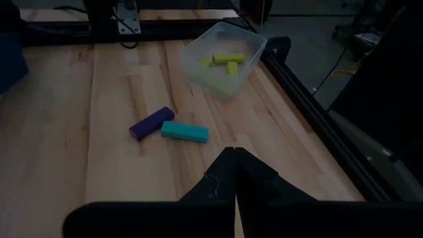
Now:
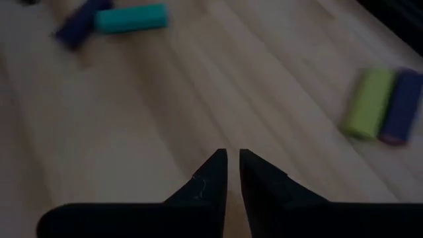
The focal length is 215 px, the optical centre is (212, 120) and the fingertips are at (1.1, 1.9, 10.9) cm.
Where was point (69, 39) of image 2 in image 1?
[137, 134]
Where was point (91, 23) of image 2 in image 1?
[158, 127]
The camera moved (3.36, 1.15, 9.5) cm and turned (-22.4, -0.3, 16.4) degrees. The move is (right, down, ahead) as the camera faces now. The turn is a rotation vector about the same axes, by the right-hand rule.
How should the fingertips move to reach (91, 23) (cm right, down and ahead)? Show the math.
Same point in image 1: (158, 127)
Lens distortion: small
Corrected for the turn = (158, 127) rotated by (22.4, 0.3, -16.4) degrees = (148, 57)
Shift in x = 148 − 91 = 57 px
Pixels from centre = 148 − 212 = -64 px
Depth = (focal length × move right − pixels from centre × move ahead) / shift = (215 × 3.36 − (-64) × 9.5) / 57 = (722.4 − (-608)) / 57 = 1330.4 / 57 = 23.3 cm
Right of the camera ≈ -13.3 cm
Down from the camera ≈ -10.7 cm
Offset = (right, down, depth) − fingertips = (-13.3, -10.7, 23.3) − (1.1, 1.9, 10.9) = (-14.4, -12.6, 12.4) cm
Would closing now pinch that exact spot? no
